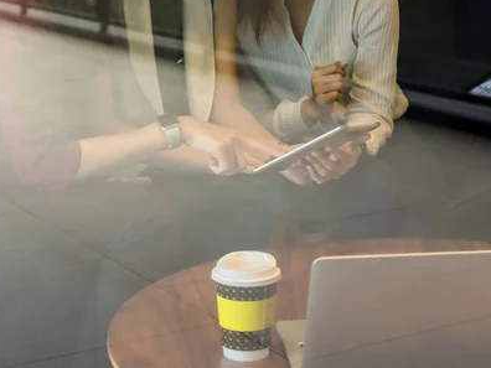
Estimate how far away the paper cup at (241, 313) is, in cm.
98.1
